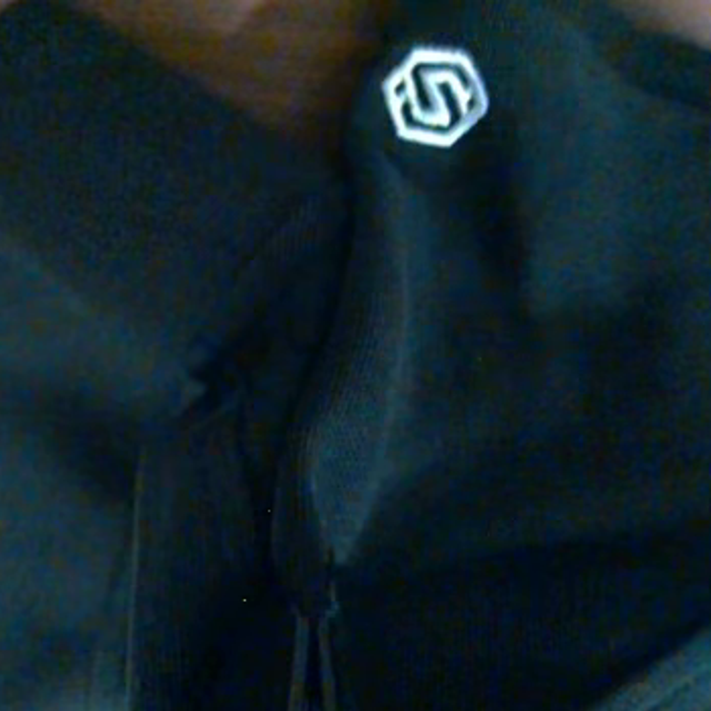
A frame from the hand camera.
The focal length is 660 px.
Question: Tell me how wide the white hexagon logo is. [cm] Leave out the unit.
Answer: 2

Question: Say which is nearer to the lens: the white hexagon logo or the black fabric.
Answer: white hexagon logo

